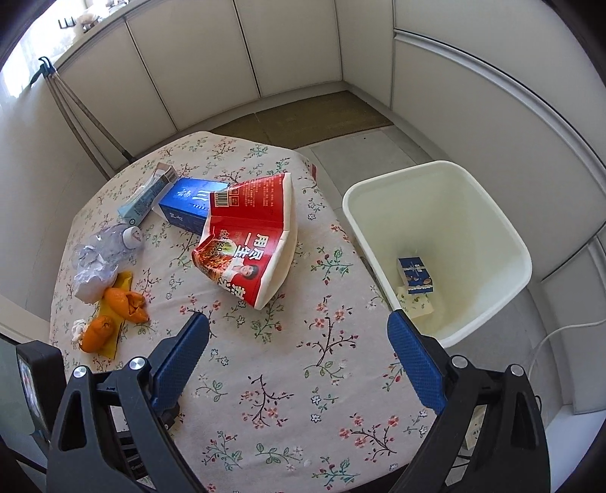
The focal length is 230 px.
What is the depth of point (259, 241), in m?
0.24
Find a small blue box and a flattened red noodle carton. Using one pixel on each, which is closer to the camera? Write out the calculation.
Small blue box: at (414, 274), depth: about 44.5 cm
Flattened red noodle carton: at (252, 235), depth: about 24.1 cm
Compare the depths: 24.1 < 44.5
Closer to the camera: flattened red noodle carton
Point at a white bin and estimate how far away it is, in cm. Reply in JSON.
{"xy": [439, 242], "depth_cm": 40.1}
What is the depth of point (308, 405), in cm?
17.8
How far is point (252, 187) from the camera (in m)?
0.23
